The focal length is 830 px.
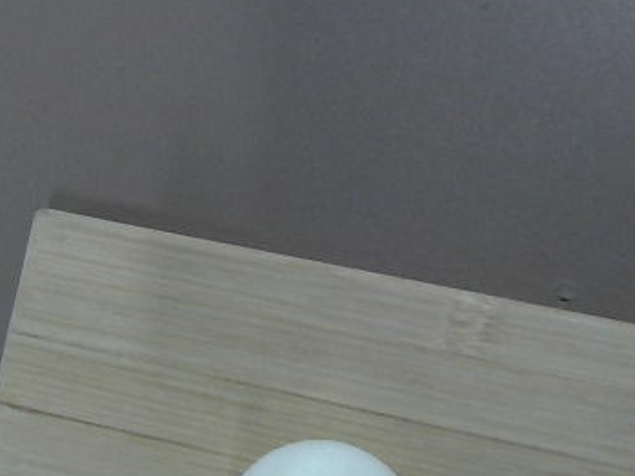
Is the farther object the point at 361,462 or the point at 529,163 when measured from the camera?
the point at 529,163

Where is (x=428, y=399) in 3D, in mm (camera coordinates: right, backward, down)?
(33, -247, 49)

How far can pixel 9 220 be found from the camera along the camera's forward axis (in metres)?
0.29

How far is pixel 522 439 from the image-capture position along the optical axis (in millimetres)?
241

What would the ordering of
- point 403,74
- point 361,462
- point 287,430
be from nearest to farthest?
point 361,462, point 287,430, point 403,74

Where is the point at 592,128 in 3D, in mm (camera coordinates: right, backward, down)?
(88, -265, -35)

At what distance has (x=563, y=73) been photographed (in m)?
0.27

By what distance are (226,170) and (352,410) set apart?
0.09m

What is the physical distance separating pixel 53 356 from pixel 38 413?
0.02 m

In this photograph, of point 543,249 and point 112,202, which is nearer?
point 543,249

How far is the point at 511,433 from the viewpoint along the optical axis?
242mm

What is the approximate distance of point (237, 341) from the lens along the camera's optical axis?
26.0 centimetres

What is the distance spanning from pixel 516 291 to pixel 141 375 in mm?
121

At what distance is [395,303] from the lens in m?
0.25

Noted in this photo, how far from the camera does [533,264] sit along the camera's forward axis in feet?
0.86

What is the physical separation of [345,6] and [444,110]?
4.9 cm

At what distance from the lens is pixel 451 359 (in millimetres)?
248

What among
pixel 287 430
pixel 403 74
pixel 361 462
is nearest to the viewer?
pixel 361 462

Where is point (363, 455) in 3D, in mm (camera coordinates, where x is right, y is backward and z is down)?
(13, -234, 62)

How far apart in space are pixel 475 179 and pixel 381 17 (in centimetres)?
6.3

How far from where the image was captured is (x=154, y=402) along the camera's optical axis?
0.858 feet

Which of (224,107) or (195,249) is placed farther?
(224,107)

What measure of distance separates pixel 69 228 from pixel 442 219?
12.0cm
